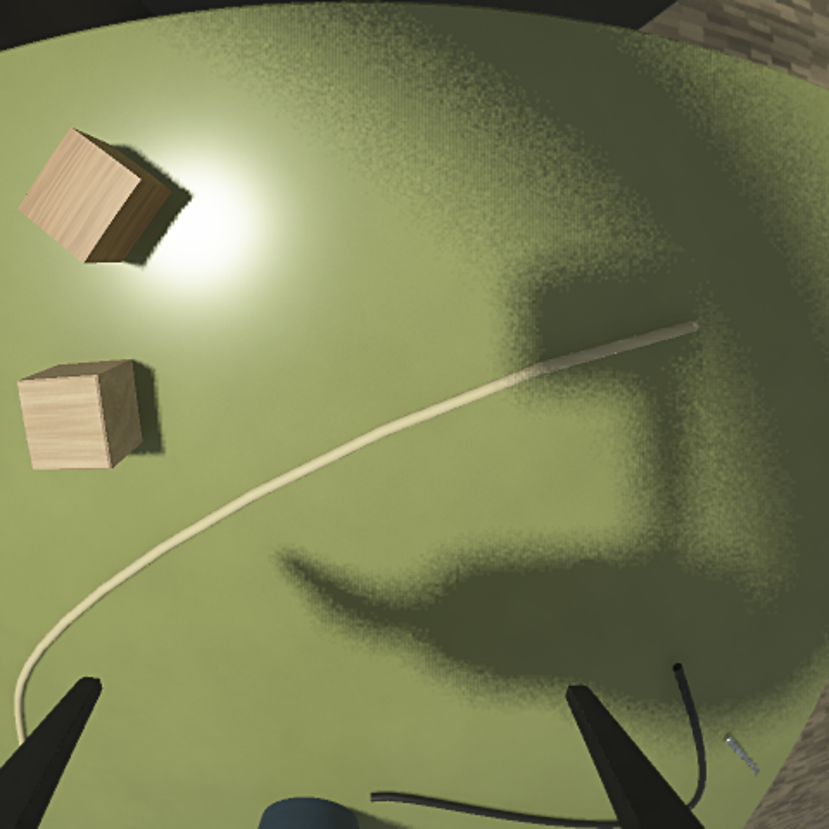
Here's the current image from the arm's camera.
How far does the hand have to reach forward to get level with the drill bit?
Moving straight along its axis, the tool tip reaches the level of the drill bit after 9.0 cm.
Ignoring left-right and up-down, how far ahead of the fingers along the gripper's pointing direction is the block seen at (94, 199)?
In the gripper's forward direction, the gap from the tips to the block seen at (94, 199) measures 7.1 cm.
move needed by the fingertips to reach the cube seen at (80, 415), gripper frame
The TCP reaches the cube seen at (80, 415) after a tool-frame translation of 8.1 cm left, 4.4 cm up and 7.1 cm forward.
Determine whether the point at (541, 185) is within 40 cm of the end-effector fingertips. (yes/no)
Yes
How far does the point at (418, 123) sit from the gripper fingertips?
The separation between the fingertips and the point at (418, 123) measures 17.1 cm.
